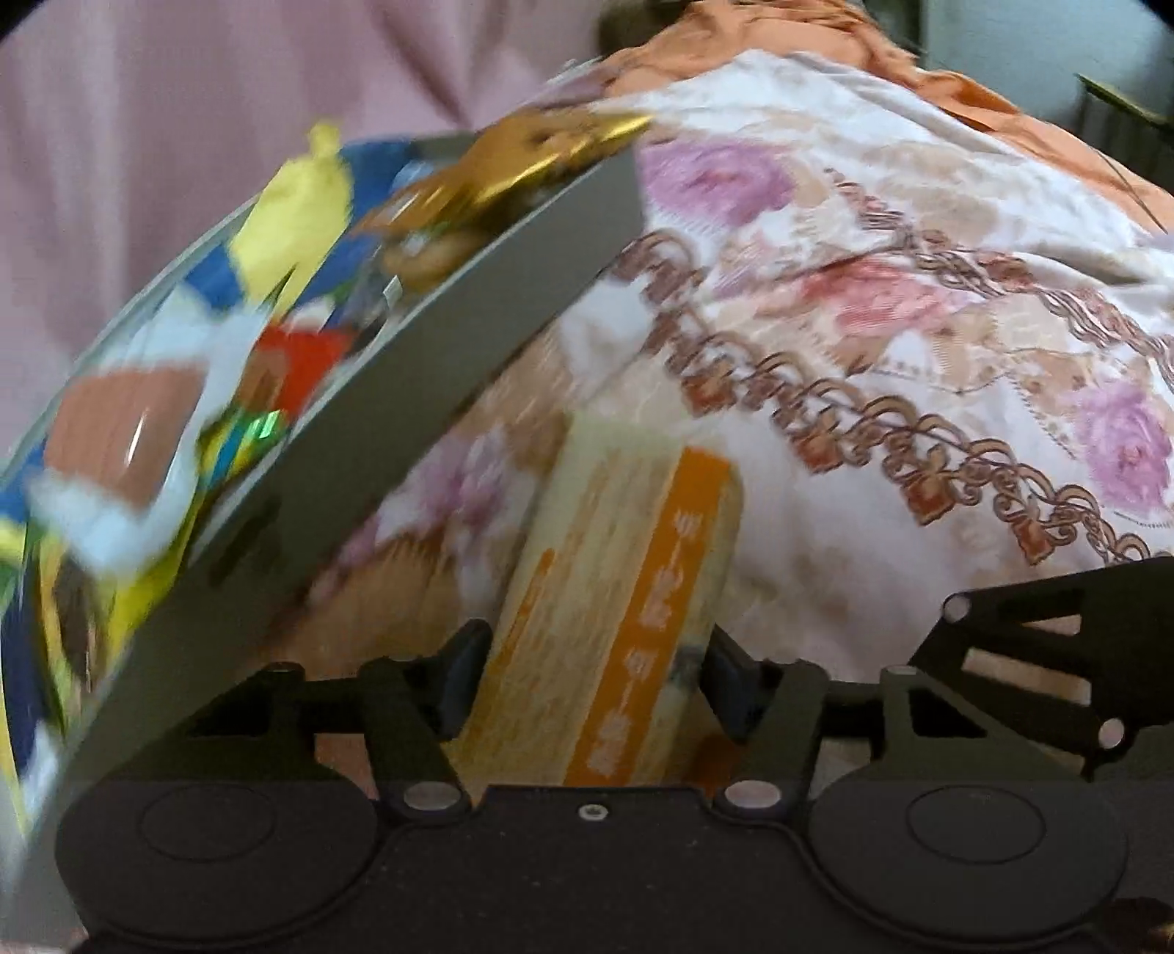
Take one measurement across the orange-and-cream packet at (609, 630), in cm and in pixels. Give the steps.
Physical span ~ 4.5 cm
Opposite edges: (507, 592), (699, 664)
Span in the image = sqrt((699 - 507)**2 + (664 - 592)**2) = 205 px
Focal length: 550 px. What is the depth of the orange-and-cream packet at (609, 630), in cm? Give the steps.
Depth = focal length * physical span / span in the image = 550 * 4.5 / 205 = 12.1 cm
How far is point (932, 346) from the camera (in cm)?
21.5
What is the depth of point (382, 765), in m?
0.063
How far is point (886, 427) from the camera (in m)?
0.201
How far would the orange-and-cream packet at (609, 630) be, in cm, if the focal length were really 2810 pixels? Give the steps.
Depth = focal length * physical span / span in the image = 2810 * 4.5 / 205 = 61.7 cm
